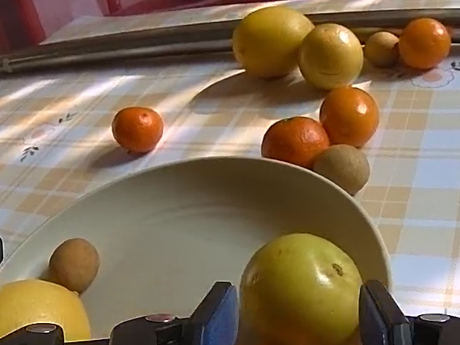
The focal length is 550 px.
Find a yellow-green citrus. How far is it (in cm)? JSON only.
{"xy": [302, 292], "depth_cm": 18.2}
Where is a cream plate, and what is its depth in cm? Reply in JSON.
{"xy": [178, 210], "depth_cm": 28.2}
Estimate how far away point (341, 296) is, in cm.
18.4
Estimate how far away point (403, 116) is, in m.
0.336
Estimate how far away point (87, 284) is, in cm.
25.0
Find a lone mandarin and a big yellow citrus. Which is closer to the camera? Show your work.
Lone mandarin: at (138, 130), depth ≈ 34.4 cm
Big yellow citrus: at (17, 302), depth ≈ 19.0 cm
Comparison: 19.0 < 34.4
Closer to the camera: big yellow citrus
